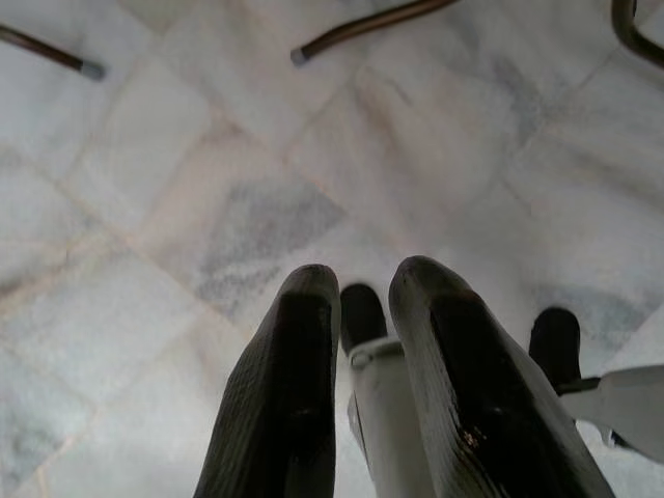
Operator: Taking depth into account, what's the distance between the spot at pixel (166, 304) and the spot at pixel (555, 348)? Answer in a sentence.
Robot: The vector from the spot at pixel (166, 304) to the spot at pixel (555, 348) has a length of 570 millimeters.
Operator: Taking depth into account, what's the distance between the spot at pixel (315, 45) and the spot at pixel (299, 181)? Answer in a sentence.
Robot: The vector from the spot at pixel (315, 45) to the spot at pixel (299, 181) has a length of 201 millimeters.
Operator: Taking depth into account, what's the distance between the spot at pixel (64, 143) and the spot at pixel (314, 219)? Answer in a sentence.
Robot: The vector from the spot at pixel (64, 143) to the spot at pixel (314, 219) has a length of 414 millimeters.
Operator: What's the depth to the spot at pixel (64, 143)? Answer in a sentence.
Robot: The scene depth at the spot at pixel (64, 143) is 660 millimeters.
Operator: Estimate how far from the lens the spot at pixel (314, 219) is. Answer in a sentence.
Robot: Seen from the camera, the spot at pixel (314, 219) lies at a depth of 650 millimeters.
